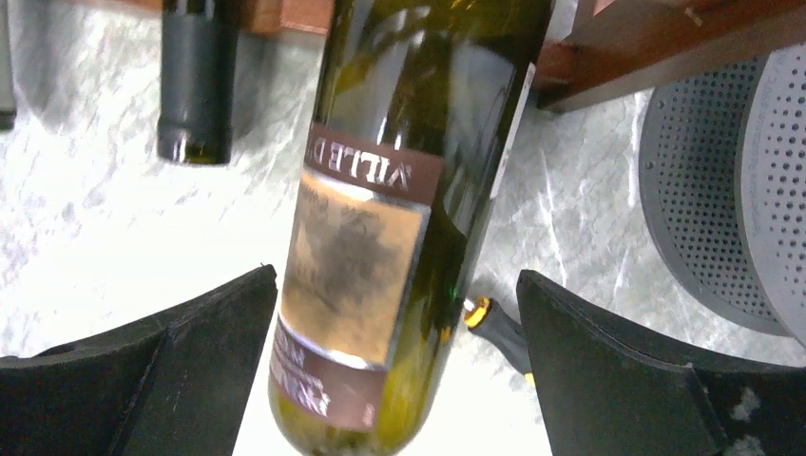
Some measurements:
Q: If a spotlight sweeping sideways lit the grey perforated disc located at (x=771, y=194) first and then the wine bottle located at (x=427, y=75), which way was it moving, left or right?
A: left
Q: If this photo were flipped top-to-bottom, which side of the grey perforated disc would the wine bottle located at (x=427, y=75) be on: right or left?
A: left
